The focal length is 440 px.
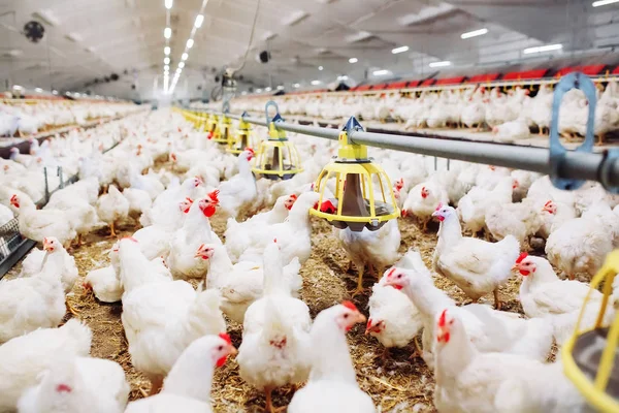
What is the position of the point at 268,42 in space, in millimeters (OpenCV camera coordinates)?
(-1908, -7655, 20422)

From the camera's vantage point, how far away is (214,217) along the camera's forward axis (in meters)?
5.66

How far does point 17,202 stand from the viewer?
433cm

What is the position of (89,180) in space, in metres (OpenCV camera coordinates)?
(-2.97, -0.36, 5.89)

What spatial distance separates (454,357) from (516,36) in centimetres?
1634

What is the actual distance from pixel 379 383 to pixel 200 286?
114 cm

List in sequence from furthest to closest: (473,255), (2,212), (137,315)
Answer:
1. (2,212)
2. (473,255)
3. (137,315)

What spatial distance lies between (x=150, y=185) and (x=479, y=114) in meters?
4.61

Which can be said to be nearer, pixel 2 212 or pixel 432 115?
pixel 2 212

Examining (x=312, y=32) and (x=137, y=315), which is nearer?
(x=137, y=315)

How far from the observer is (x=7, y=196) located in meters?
4.64

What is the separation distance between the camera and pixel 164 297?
2.32 metres

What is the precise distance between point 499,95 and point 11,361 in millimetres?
8350

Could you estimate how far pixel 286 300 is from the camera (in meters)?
2.34

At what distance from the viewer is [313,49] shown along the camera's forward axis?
22203 mm

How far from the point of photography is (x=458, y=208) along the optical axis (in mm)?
4809

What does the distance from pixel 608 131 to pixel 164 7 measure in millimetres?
16615

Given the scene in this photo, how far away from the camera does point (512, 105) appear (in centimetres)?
590

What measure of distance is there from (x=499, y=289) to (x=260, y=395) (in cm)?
220

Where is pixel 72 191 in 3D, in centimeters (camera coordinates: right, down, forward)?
(-269, -17, 496)

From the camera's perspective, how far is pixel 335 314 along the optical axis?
1.86m

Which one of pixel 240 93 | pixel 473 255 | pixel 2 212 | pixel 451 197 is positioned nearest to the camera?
pixel 473 255

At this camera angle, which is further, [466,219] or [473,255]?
[466,219]
